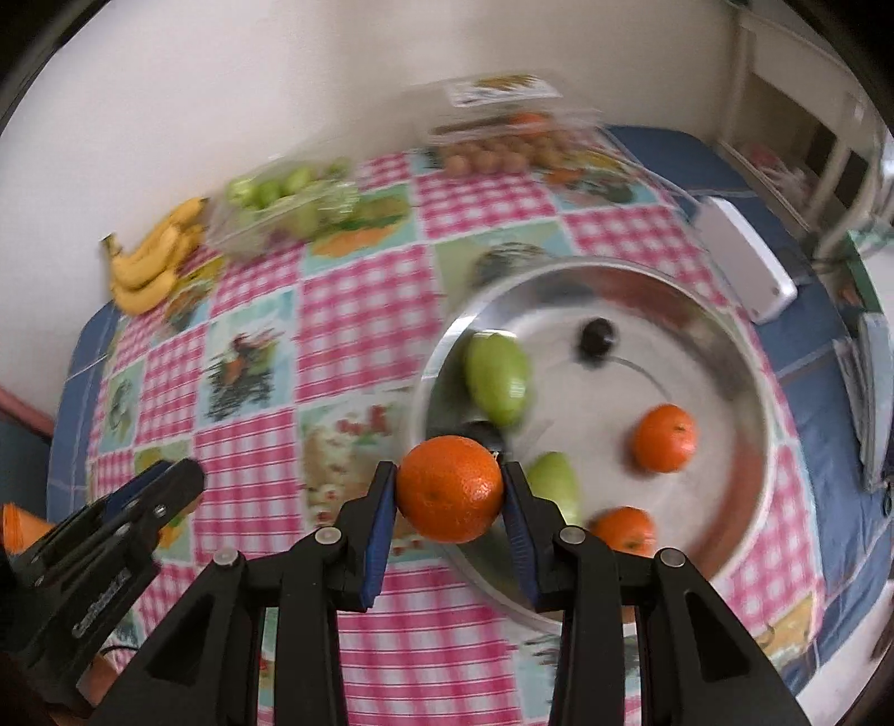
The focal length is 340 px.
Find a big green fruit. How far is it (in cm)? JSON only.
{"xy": [498, 369], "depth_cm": 19.0}
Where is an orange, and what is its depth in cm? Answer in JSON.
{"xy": [448, 490], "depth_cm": 9.9}
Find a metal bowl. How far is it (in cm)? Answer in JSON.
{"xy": [675, 351], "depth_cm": 20.1}
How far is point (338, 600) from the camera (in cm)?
6.4
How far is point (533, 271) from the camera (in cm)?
21.1
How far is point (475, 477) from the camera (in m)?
0.100
